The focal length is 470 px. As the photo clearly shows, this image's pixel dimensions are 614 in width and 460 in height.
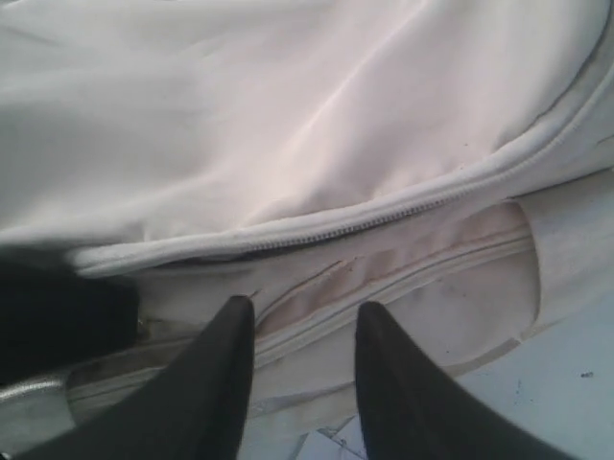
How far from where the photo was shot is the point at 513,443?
6.4 centimetres

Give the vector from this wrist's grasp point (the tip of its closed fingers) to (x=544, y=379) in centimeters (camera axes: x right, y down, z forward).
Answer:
(15.1, 7.6, 18.1)

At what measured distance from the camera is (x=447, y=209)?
149 millimetres

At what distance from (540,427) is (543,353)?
0.149ft

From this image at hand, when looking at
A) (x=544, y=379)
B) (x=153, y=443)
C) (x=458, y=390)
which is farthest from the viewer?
(x=544, y=379)

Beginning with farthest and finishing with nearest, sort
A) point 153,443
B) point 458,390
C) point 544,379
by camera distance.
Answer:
1. point 544,379
2. point 458,390
3. point 153,443

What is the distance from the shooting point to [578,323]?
302 millimetres

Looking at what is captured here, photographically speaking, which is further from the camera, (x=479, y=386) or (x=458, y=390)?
(x=479, y=386)

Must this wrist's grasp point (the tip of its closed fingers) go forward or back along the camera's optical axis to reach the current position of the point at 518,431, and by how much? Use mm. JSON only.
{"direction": "back", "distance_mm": 51}

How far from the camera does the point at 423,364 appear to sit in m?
0.088

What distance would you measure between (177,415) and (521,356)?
0.292 m

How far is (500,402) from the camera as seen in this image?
0.304 meters

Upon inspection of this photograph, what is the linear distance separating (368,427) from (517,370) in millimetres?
245

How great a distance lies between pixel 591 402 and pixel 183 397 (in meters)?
0.307

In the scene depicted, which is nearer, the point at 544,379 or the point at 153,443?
the point at 153,443

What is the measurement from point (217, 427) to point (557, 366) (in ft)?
0.952

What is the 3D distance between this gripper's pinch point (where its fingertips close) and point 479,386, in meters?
0.233

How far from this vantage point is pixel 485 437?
0.215ft

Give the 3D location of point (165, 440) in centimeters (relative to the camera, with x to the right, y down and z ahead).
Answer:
(-1.8, 3.0, 6.1)

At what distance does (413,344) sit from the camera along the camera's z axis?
0.306ft

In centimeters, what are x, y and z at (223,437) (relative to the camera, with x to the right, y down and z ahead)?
(-1.4, 4.0, 8.3)

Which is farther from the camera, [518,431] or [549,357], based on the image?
[549,357]

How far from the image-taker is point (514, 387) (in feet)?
0.997

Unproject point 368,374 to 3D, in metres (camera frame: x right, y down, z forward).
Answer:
(0.013, 0.035, 0.100)

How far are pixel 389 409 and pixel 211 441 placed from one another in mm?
31

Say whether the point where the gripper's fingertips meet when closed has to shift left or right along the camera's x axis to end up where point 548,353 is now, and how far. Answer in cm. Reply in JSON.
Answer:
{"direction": "right", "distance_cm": 15.4}

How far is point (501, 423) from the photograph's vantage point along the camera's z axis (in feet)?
0.227
